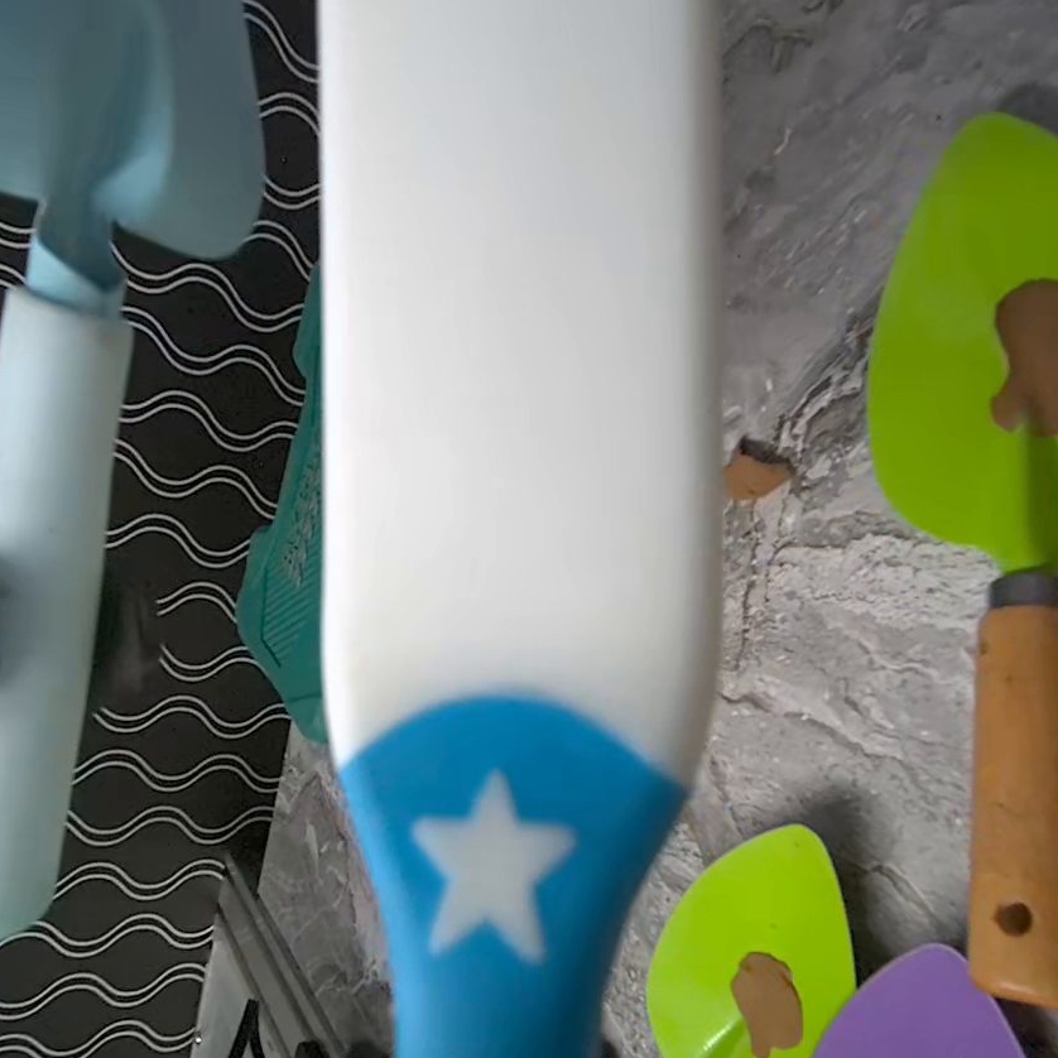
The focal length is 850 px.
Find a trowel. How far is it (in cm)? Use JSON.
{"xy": [1022, 241], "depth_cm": 21.2}
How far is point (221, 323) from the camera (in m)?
0.59
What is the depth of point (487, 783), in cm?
6.4
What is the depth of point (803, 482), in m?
0.27
